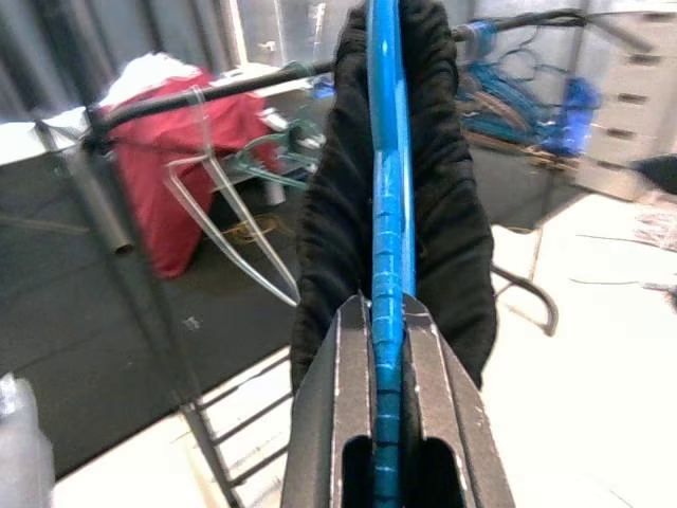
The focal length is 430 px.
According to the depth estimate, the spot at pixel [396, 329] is 8.3 cm from the camera.
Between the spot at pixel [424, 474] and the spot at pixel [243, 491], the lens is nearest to the spot at pixel [424, 474].
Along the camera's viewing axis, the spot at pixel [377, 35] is 12.2 cm out.
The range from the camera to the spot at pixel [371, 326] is 8.4 cm.
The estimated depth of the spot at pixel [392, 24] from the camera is 12.4 cm.
